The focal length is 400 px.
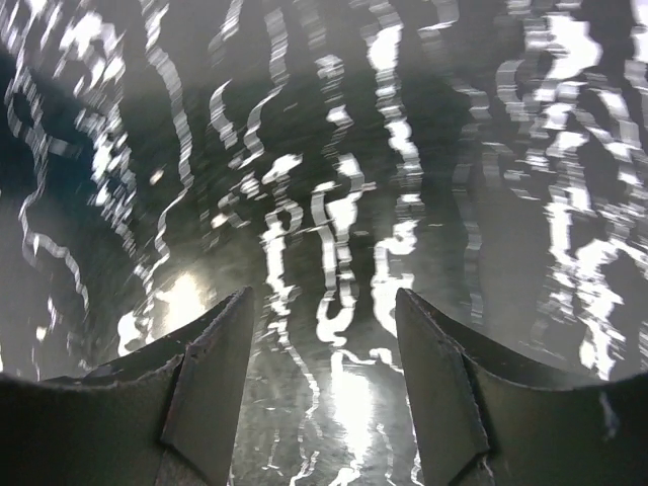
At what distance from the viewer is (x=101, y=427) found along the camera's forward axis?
0.05 metres

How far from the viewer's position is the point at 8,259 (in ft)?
0.82

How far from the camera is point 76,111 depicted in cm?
24.9

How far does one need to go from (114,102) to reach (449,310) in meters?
0.25

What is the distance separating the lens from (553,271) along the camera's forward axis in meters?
0.26

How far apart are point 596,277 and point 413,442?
165mm

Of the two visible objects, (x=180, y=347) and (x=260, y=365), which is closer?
(x=180, y=347)

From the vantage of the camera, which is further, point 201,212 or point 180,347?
point 201,212

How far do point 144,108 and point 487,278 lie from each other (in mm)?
248

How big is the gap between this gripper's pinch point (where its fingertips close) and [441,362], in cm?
6.5

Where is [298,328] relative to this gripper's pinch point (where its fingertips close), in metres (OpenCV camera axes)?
(-0.018, 0.033, 0.109)

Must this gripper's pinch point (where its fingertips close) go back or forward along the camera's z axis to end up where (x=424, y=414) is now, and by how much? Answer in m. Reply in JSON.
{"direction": "back", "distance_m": 0.041}

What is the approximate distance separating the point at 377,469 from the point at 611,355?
17.6cm

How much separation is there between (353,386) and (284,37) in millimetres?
230

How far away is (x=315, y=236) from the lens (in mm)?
257

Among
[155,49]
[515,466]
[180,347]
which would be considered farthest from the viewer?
[155,49]

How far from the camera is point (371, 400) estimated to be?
261mm

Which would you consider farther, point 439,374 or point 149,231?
point 149,231

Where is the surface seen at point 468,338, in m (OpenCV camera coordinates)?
(0.034, 0.022, 0.095)

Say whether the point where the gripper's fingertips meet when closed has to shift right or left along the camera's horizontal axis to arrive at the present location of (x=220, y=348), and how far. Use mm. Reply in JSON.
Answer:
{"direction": "left", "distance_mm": 26}

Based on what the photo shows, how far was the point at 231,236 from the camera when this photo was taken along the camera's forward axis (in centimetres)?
25.5

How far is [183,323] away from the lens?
255mm

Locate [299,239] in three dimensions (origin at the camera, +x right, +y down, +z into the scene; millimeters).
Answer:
(-19, -5, 256)

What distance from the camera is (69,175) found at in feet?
0.82

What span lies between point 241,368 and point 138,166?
179 millimetres

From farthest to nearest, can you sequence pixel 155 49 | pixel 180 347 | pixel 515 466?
pixel 155 49 > pixel 180 347 > pixel 515 466

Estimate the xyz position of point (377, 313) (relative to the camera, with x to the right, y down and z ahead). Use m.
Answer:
(0.032, 0.043, 0.259)
